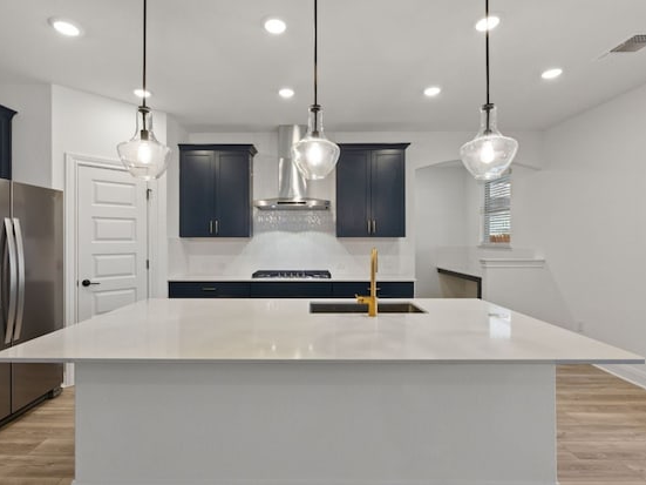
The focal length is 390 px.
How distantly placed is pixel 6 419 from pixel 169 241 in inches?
88.8

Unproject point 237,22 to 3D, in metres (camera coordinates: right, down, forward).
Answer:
(-0.54, -1.37, 2.44)

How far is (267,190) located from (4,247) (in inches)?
109

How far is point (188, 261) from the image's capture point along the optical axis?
4.74 meters

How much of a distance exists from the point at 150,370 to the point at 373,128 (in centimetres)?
378

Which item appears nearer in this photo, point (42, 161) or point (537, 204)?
point (42, 161)

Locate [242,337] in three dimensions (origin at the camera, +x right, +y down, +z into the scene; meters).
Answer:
(-0.37, 0.43, 1.76)

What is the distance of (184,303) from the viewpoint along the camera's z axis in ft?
8.49

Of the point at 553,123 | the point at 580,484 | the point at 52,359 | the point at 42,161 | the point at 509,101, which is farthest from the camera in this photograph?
the point at 553,123

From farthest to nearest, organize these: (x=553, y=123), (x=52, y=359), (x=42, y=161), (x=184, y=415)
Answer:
(x=553, y=123), (x=42, y=161), (x=184, y=415), (x=52, y=359)

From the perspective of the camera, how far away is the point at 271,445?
5.82 ft

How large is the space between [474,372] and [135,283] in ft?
10.7

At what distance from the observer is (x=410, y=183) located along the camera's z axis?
490cm

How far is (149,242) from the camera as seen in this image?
3913mm

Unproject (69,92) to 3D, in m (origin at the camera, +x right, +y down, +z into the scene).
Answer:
(-2.26, -1.34, 3.42)

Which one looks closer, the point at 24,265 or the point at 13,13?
the point at 13,13

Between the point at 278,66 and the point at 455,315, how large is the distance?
222 cm

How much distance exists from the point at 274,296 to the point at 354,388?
254 centimetres

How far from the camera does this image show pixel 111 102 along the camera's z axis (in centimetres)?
366

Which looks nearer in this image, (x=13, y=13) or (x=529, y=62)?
(x=13, y=13)

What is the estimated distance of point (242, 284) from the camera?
4233 millimetres

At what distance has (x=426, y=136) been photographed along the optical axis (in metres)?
4.91

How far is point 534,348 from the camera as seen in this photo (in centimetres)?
165
